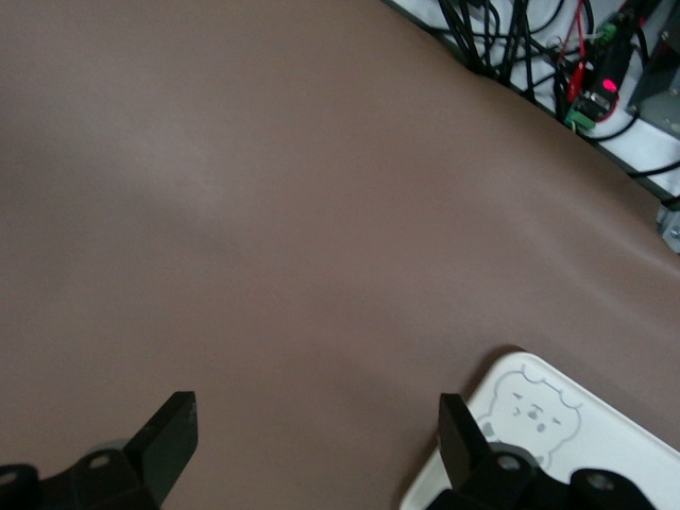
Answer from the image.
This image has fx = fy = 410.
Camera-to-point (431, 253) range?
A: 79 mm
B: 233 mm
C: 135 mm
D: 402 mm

D

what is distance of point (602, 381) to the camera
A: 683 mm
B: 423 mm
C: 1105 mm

B

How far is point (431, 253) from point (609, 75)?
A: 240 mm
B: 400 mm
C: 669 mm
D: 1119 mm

A

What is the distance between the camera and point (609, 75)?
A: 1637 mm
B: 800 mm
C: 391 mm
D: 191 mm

C

